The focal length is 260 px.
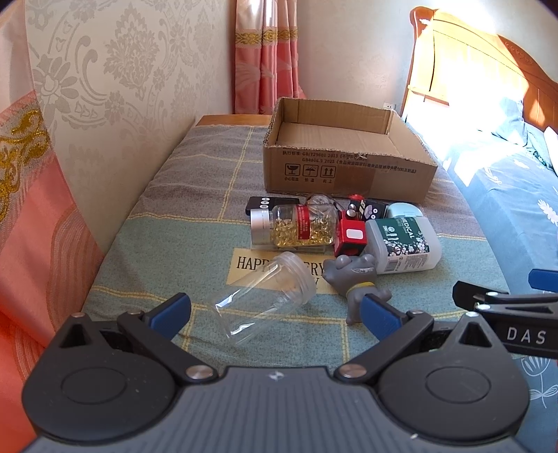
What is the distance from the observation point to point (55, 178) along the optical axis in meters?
0.188

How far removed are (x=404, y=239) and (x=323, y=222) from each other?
0.095 metres

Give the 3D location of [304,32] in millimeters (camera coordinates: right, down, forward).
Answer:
(159, -1134, 1134)

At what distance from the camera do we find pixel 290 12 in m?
0.825

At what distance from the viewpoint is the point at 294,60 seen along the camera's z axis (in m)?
1.016

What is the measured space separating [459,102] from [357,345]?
1.554 metres

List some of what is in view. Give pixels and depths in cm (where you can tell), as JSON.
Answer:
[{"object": "cloth-covered table", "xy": [174, 244], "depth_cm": 30.8}, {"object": "clear empty jar", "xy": [262, 303]}, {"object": "capsule bottle", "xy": [296, 227], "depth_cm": 26.5}, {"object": "red cube", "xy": [350, 239], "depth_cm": 25.7}, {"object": "cardboard box", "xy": [348, 167], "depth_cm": 33.2}]

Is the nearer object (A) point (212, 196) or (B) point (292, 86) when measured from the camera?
(A) point (212, 196)

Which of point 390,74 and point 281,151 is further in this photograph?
point 390,74

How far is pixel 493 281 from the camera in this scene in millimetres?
267

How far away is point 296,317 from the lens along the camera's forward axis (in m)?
0.245

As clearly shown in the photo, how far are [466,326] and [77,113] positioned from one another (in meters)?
0.362

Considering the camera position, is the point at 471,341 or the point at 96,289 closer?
the point at 471,341

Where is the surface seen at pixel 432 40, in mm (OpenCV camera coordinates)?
(878, -1084, 941)

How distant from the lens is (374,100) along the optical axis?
141.0 centimetres

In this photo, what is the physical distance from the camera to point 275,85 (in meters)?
0.940

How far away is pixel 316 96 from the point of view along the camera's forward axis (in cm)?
141.7

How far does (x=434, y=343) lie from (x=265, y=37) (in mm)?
1025
